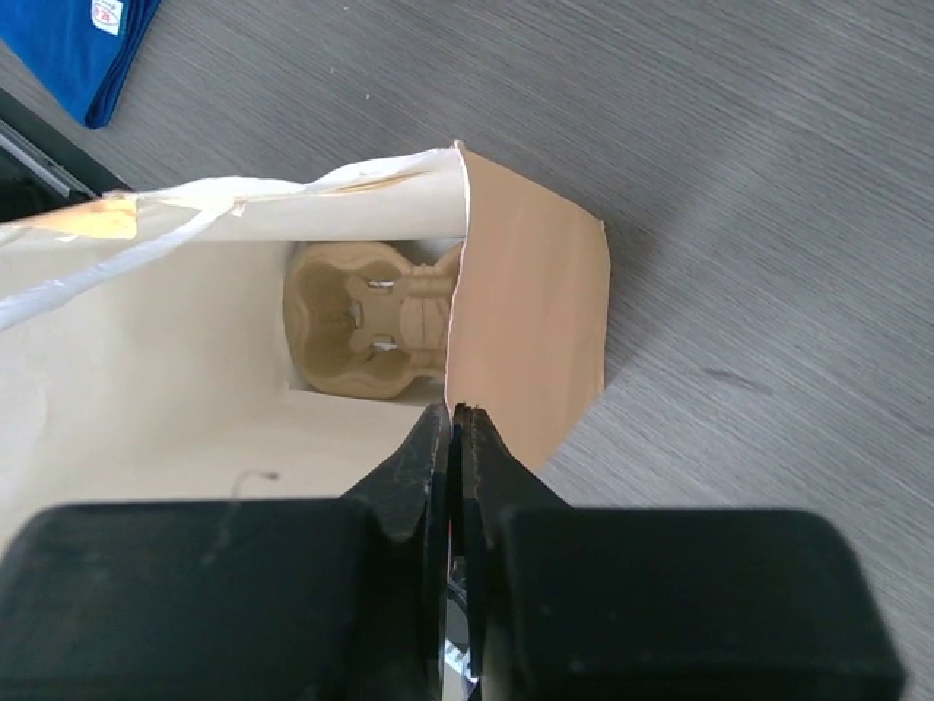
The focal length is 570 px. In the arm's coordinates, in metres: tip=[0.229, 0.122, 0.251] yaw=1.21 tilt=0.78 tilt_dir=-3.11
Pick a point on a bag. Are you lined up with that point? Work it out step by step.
Bag: at (151, 383)
Where the gripper would land if lowered straight down: (596, 320)
Gap right in the image ≈ -0.209 m
Gap up in the image ≈ -0.026 m
Image right, in the arm's axes = (cos(yaw), sin(yaw)) = (cos(1.21), sin(1.21)) = (0.353, 0.936)
Image up, in the arm's axes = (-sin(yaw), cos(yaw)) = (-0.936, 0.353)
Move = gap right * image right + gap up * image up = -0.209 * (0.353, 0.936) + (-0.026) * (-0.936, 0.353) = (-0.049, -0.205) m
Target = tip + move = (0.229, 0.122) + (-0.049, -0.205) = (0.180, -0.083) m
Distance to move = sqrt((-0.049)^2 + (-0.205)^2) = 0.211 m
Lined up (within 0.02 m)? 0.211 >= 0.02, so no
